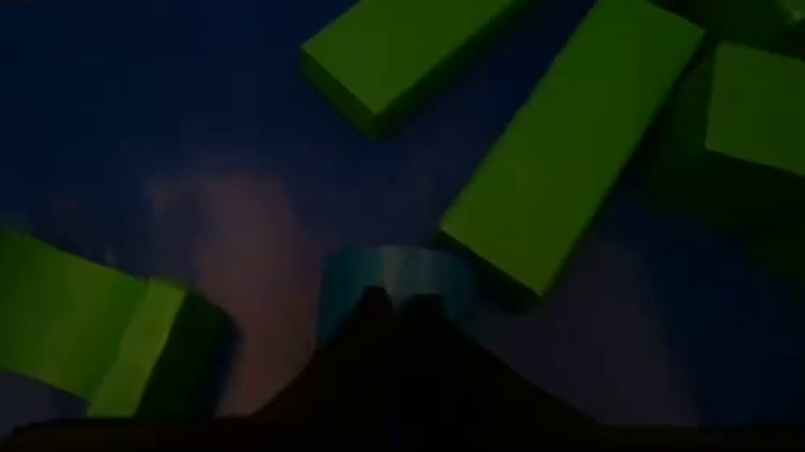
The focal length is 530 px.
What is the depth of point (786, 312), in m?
0.119
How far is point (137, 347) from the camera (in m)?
0.092
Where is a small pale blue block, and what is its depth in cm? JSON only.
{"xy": [394, 278], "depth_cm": 10.3}
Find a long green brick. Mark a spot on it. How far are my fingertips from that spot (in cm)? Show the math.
Where the fingertips would meet: pixel (388, 314), depth ≈ 10.9 cm
Long green brick: pixel (575, 138), depth ≈ 11.3 cm
Forward = object depth - fingertip depth = 11.3 - 10.9 = 0.4 cm
Right of the fingertips ≈ 4.1 cm
Down from the fingertips ≈ -3.7 cm
Total distance = √(forward² + right² + down²) = √(0.4² + 4.1² + (-3.7)²) = 5.5 cm
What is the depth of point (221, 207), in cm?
12.6
